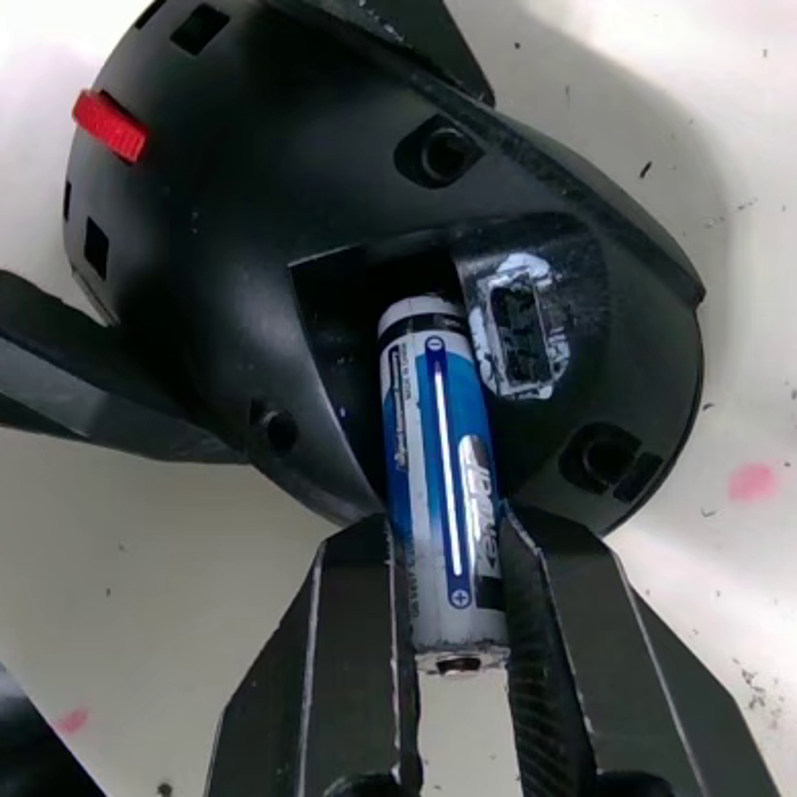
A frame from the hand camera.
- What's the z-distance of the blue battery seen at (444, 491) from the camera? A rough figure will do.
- 4 in.
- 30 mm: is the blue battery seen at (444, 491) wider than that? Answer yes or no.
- No.
